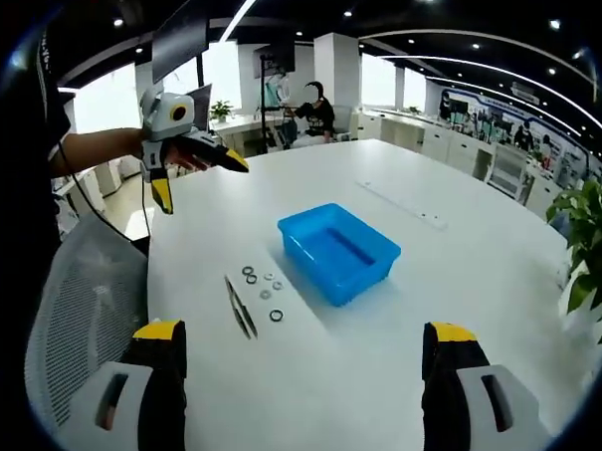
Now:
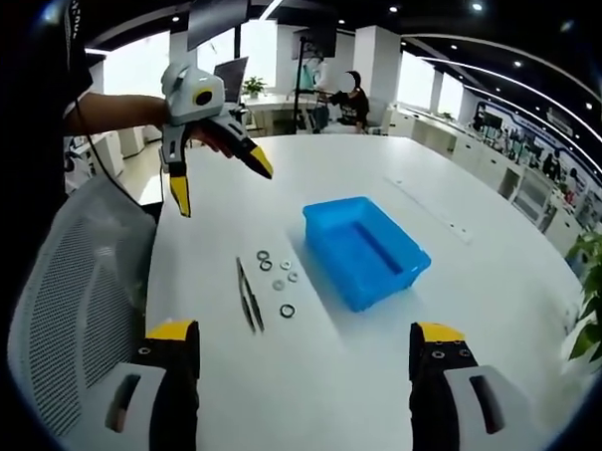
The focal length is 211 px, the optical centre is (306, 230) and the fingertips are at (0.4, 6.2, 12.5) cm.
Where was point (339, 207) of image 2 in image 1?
[311, 216]
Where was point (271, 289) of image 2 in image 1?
[259, 298]
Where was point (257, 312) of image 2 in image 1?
[249, 321]
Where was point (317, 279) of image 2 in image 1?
[300, 284]
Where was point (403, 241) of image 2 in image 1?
[373, 236]
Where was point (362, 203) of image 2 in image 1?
[332, 209]
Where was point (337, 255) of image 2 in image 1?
[314, 259]
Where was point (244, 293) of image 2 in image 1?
[235, 305]
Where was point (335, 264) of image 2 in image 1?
[313, 267]
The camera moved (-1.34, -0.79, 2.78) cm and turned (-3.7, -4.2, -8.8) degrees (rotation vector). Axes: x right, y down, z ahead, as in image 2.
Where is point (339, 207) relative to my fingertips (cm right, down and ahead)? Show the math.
Match in image 1: (311, 216)
Lens distortion: small
With the camera's turn undone = (311, 216) rotated by (3.7, 4.2, 8.8) degrees = (330, 204)
Shift in x = 330 - 339 = -9 px, too small to triangulate
Estimated depth ≈ 34.0 cm
Right of the camera = (x - centre x) · depth / focal length = (339 - 306) · 34.0 / 211 = 5.3 cm
Down from the camera = (y - centre y) · depth / focal length = (207 - 230) · 34.0 / 211 = -3.7 cm
Offset = (right, down, depth) - fingertips = (5.3, -3.7, 34.0) - (0.4, 6.2, 12.5) = (4.9, -9.9, 21.5) cm
Between the fingers? no
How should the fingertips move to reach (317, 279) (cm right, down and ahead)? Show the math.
Match in image 1: (300, 284)
Lens distortion: small
With the camera's turn undone = (300, 284) rotated by (3.7, 4.2, 8.8) degrees = (308, 269)
Shift in y = 269 - 279 = -10 px
Pixels from centre = 269 - 230 = 39 px
Depth = (focal length · move down - pixels from centre · move ahead) / shift = (211 · (-0.79) - 39 · 2.78) / (-10) = (-166.69 - 108.42) / (-10) = -275.11 / (-10) = 27.5 cm
Right of the camera = (x - centre x) · depth / focal length = (317 - 306) · 27.5 / 211 = 1.4 cm
Down from the camera = (y - centre y) · depth / focal length = (279 - 230) · 27.5 / 211 = 6.4 cm
Offset = (right, down, depth) - fingertips = (1.4, 6.4, 27.5) - (0.4, 6.2, 12.5) = (1.0, 0.2, 15.0) cm
Between the fingers? no
